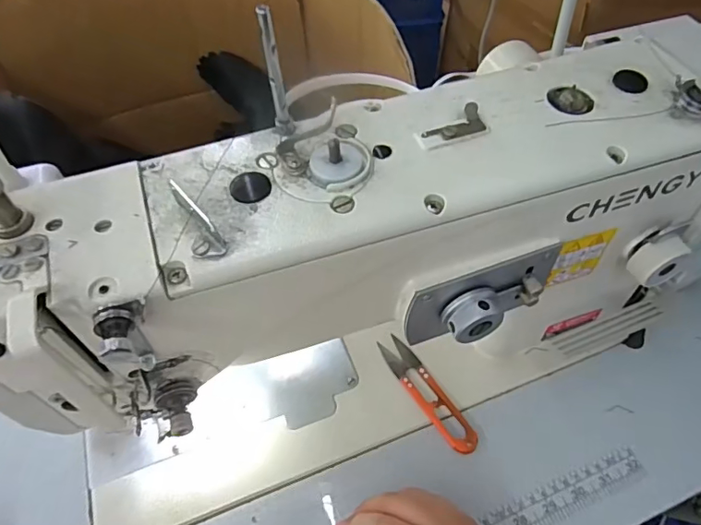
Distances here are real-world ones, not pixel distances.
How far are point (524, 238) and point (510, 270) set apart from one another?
0.028 m

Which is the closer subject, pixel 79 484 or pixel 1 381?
pixel 1 381

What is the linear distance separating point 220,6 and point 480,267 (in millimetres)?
1108

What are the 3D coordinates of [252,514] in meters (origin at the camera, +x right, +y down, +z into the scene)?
(-0.071, 0.187, 0.392)

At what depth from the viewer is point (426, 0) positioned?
160.8 cm

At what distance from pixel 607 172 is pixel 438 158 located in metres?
0.096

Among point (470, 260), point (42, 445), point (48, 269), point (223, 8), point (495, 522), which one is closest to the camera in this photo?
point (48, 269)

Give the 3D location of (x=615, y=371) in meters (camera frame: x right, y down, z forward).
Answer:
(0.233, 0.095, 0.439)

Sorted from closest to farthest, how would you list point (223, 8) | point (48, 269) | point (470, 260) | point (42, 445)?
point (48, 269) < point (470, 260) < point (42, 445) < point (223, 8)

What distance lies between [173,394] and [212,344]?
46 millimetres

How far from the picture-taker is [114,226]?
257 millimetres

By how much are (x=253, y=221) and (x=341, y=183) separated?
1.92 inches

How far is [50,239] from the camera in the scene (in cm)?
25.3

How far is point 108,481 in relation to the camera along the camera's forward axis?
1.341 ft

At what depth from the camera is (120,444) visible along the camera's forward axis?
423 mm

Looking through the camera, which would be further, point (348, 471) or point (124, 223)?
point (348, 471)

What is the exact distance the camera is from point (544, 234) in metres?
0.310

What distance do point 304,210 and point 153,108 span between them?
1.208 meters

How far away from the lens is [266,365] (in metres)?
0.457

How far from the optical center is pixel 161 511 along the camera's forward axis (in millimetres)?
397

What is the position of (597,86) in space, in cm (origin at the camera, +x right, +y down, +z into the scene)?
(15.3, -11.0, 30.8)

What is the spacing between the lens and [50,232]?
0.844ft

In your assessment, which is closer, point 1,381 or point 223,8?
point 1,381
